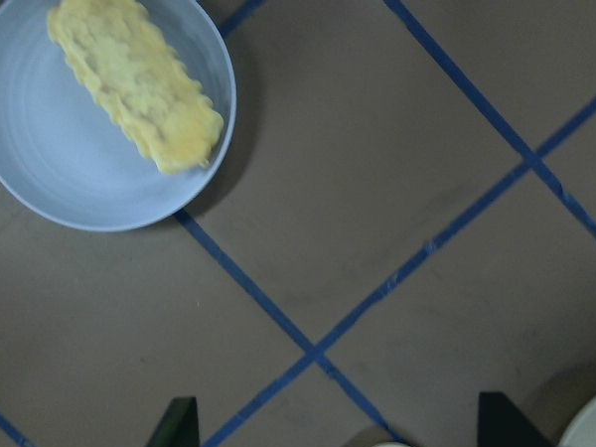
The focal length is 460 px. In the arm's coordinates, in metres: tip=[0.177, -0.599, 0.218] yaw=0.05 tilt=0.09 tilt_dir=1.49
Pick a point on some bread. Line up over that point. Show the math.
Bread: at (118, 55)
Spot straight below the gripper: (313, 301)
Gap right in the image ~ -0.133 m
Gap up in the image ~ 0.183 m
Image right, in the arm's axes = (cos(yaw), sin(yaw)) = (cos(0.05), sin(0.05)) = (0.999, 0.050)
Image up, in the arm's axes = (-sin(yaw), cos(yaw)) = (-0.050, 0.999)
Move = gap right * image right + gap up * image up = -0.133 * (0.999, 0.050) + 0.183 * (-0.050, 0.999) = (-0.142, 0.176) m
Goal = tip + move = (0.177, -0.599) + (-0.142, 0.176) = (0.035, -0.423) m
Distance to move = sqrt((-0.142)**2 + 0.176**2) = 0.226 m
Lined up before the move (within 0.02 m)? 0.226 >= 0.02, so no
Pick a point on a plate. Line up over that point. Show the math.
Plate: at (53, 146)
Spot straight below the gripper: (313, 301)
Gap right in the image ~ -0.207 m
Gap up in the image ~ 0.130 m
Image right, in the arm's axes = (cos(yaw), sin(yaw)) = (cos(0.05), sin(0.05)) = (0.999, 0.050)
Image up, in the arm's axes = (-sin(yaw), cos(yaw)) = (-0.050, 0.999)
Move = gap right * image right + gap up * image up = -0.207 * (0.999, 0.050) + 0.130 * (-0.050, 0.999) = (-0.213, 0.120) m
Goal = tip + move = (0.177, -0.599) + (-0.213, 0.120) = (-0.036, -0.479) m
Distance to move = sqrt((-0.213)**2 + 0.120**2) = 0.244 m
Lined up before the move (within 0.02 m)? 0.244 >= 0.02, so no
